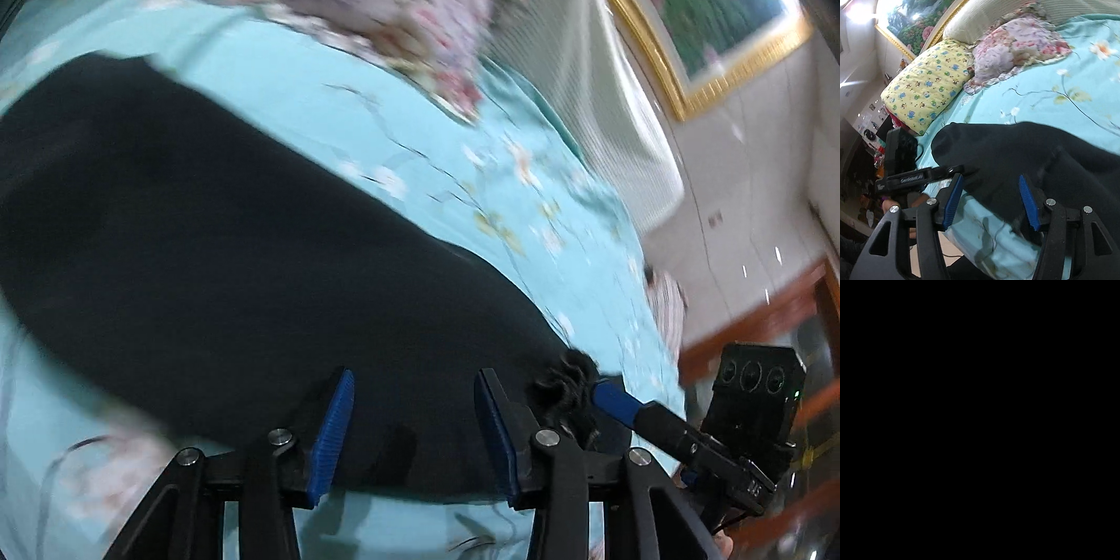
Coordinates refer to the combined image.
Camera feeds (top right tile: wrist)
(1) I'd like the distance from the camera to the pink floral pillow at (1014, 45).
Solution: Looks like 14.6 inches.
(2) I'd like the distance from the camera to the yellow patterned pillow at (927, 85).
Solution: Looks like 21.7 inches.
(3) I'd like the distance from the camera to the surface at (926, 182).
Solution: Looks like 6.3 inches.
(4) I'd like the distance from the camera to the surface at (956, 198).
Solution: Looks like 3.9 inches.
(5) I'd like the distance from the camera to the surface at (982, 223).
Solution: Looks like 7.0 inches.
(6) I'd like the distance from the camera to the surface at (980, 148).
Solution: Looks like 10.2 inches.
